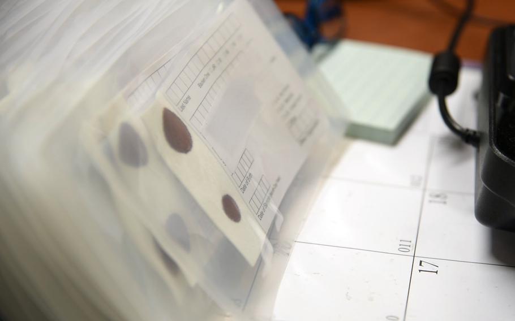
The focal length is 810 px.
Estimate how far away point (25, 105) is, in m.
0.356
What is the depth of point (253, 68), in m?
0.456
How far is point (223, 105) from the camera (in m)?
0.427
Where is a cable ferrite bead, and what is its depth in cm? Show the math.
Location: (444, 73)
Edge pixels: (440, 94), (449, 51)
Apparent size = √((449 − 440)² + (94 − 51)²) = 44 px
True size ≈ 2.8 cm
Distance from the camera = focal length × true size / apparent size = 810 × 2.8 / 44 = 51.5 cm
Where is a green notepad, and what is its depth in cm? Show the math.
Location: (378, 87)
Edge pixels: (335, 47), (412, 118)
Apparent size = √((412 − 335)² + (118 − 47)²) = 105 px
True size ≈ 7.2 cm
Distance from the camera = focal length × true size / apparent size = 810 × 7.2 / 105 = 55.5 cm
